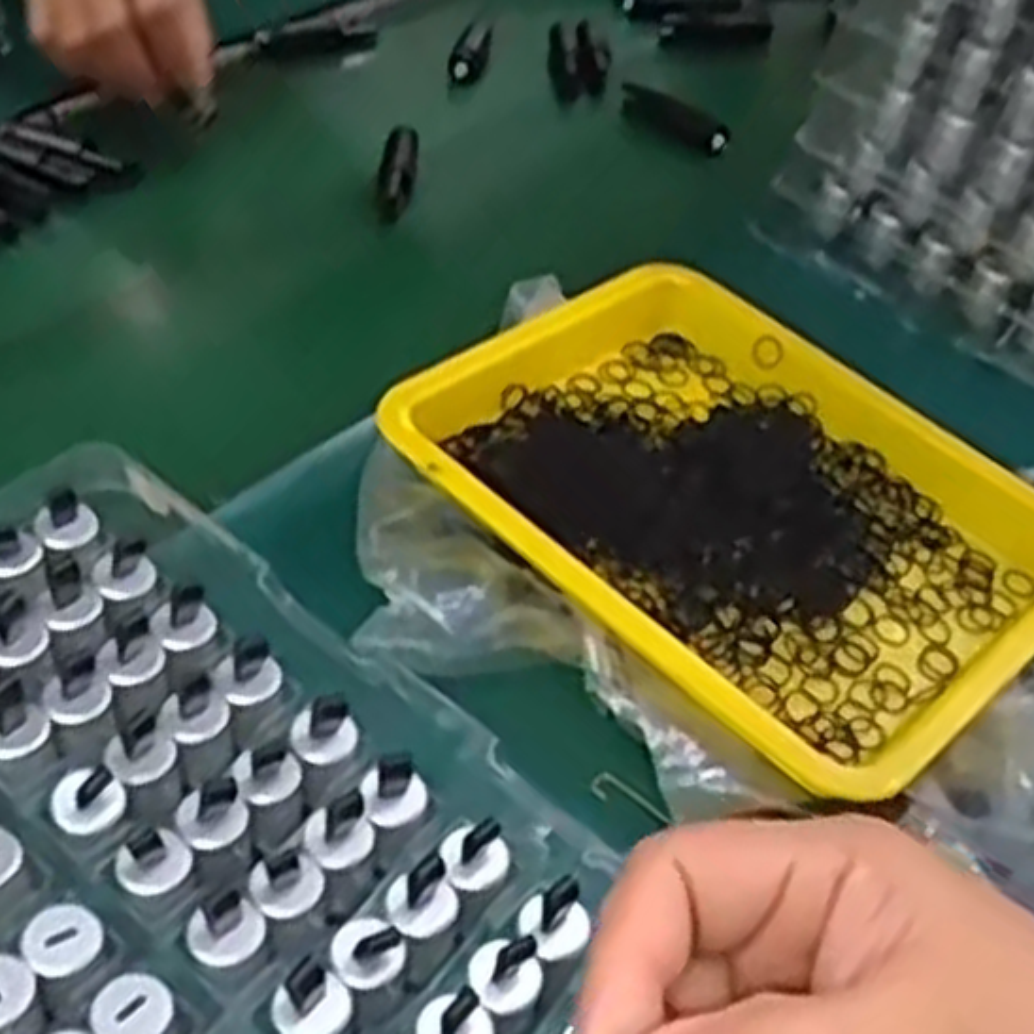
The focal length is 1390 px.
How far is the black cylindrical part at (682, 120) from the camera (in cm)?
78.0
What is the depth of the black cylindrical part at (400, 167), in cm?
70.9
